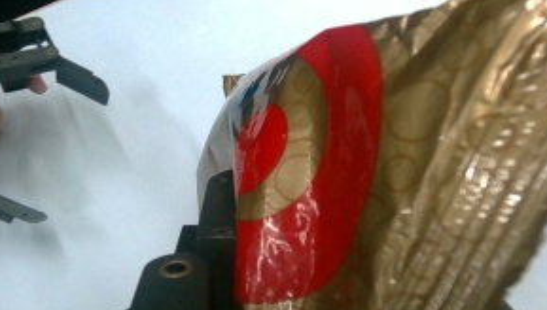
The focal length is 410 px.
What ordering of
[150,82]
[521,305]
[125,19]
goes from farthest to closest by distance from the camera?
[125,19] → [150,82] → [521,305]

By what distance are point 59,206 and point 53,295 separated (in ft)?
0.22

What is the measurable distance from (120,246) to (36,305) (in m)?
0.07

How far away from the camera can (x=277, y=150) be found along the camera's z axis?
0.07 m

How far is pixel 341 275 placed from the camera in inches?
2.49

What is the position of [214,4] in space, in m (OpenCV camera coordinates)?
(-0.058, -0.147, 0.409)

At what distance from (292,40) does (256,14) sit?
0.167 feet

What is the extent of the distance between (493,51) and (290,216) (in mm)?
38

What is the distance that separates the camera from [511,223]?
0.05m

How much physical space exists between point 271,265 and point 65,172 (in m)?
0.30

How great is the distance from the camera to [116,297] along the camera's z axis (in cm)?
26.0

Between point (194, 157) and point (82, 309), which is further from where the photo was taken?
point (194, 157)

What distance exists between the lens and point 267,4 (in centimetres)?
40.3

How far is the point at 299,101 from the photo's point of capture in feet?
0.24

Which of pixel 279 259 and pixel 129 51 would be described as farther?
pixel 129 51

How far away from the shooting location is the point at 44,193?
0.31 meters

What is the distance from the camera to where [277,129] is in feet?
0.24

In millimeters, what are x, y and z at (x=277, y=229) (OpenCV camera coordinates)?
(1, 13, 71)

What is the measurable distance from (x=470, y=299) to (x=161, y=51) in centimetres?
36.9

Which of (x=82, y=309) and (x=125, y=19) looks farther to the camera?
(x=125, y=19)

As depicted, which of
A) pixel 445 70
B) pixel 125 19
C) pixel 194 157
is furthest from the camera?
pixel 125 19

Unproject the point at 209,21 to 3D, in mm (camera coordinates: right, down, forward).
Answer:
(-62, -127, 397)

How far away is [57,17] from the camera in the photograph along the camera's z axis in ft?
1.38
